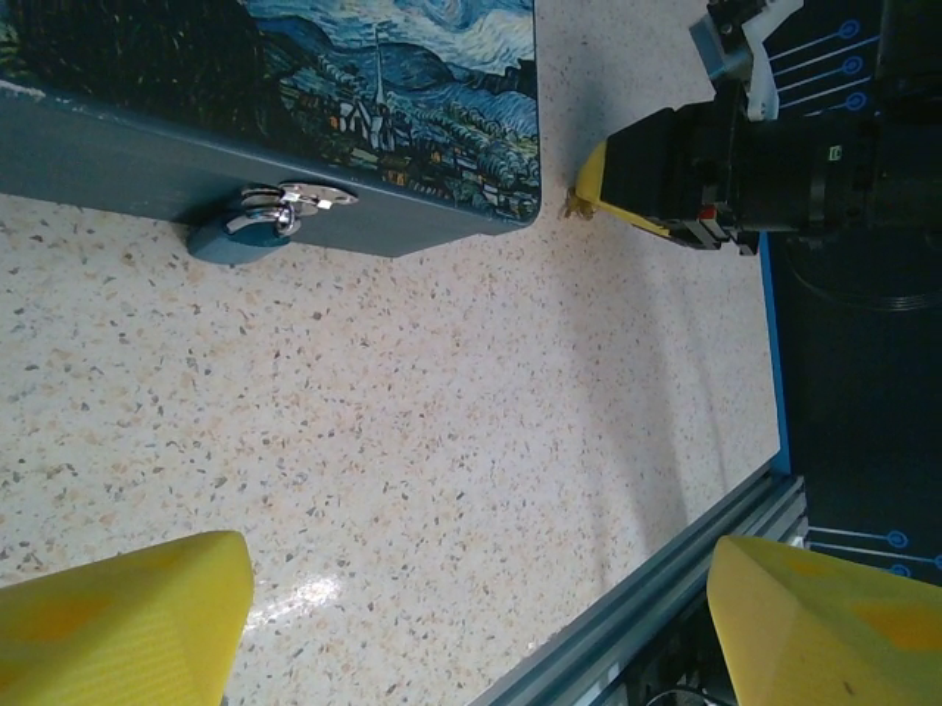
Query: Starting from the current fingertip position, how should the arm move in the gripper frame to reach the aluminium rail @ (x=670, y=612)? Report lengths in inches.
Result: right 5.5 / down 11.2 / forward 8.6
Query: fingers to the padlock @ (x=253, y=224) how far
Report lengths in inches. Leave out the unit.
Result: 5.3
